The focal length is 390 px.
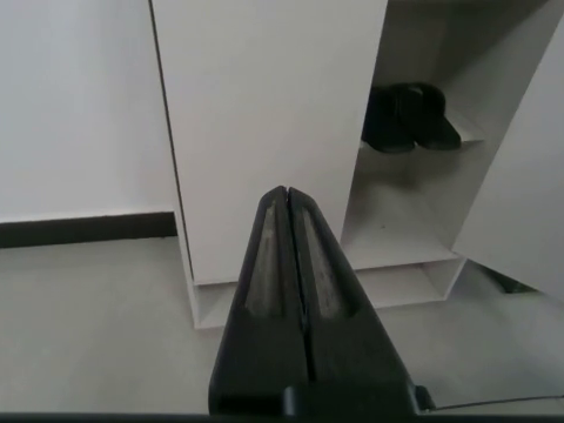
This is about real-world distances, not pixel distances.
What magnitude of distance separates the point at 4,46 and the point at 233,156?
0.472 metres

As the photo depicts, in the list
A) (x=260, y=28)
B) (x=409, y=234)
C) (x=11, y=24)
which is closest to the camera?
(x=260, y=28)

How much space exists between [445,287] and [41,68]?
88.2 cm

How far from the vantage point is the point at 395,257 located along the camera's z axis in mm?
733

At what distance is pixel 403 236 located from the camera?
0.783 m

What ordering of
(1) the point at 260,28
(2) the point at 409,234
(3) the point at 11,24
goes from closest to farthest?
(1) the point at 260,28 < (3) the point at 11,24 < (2) the point at 409,234

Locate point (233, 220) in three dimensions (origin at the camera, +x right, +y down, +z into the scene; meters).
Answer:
(-0.080, 0.015, 0.616)

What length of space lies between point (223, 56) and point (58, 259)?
2.215ft

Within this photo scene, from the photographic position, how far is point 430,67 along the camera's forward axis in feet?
2.670

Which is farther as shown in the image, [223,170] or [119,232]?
[119,232]

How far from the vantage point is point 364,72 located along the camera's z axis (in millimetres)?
495

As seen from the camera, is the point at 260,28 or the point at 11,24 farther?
the point at 11,24

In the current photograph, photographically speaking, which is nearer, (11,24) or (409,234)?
(11,24)

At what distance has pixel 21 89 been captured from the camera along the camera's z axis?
0.675 metres

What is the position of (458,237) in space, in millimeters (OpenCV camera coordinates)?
(325, 49, 726)

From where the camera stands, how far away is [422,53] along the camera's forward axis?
0.797 m

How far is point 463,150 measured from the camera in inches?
28.38

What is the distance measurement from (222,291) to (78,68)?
0.514m

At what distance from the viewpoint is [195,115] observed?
0.489 metres

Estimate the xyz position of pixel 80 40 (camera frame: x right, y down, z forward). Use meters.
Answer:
(-0.357, -0.303, 0.650)

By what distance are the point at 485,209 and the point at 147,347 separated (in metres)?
0.664

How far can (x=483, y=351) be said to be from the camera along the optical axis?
0.759m

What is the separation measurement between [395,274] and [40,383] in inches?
28.59
